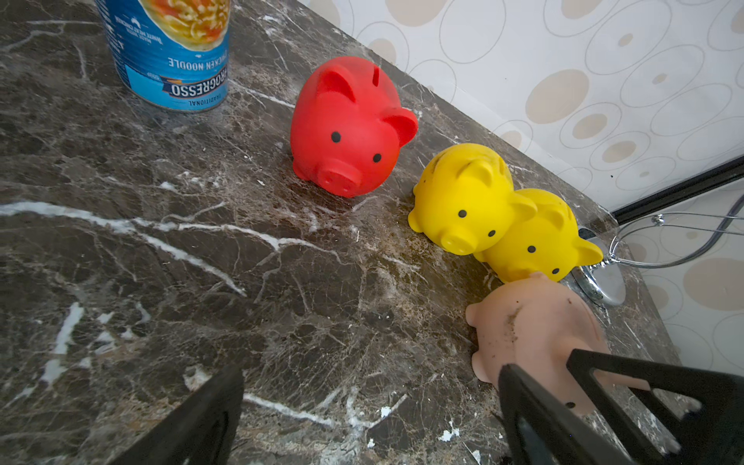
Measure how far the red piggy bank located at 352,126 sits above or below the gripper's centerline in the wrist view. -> 6.6cm up.
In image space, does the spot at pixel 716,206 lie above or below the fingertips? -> Above.
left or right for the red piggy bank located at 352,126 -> Left.
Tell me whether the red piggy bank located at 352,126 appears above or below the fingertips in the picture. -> Above.
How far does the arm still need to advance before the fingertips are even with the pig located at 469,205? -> 16.4cm.
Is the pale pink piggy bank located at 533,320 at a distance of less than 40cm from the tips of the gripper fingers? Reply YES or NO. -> YES.
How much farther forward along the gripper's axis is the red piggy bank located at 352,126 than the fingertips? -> 14.6cm.
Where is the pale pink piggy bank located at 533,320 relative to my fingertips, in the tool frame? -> 14.4cm right, 7.9cm down, 10.8cm forward.
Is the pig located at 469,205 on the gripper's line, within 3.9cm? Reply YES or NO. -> NO.
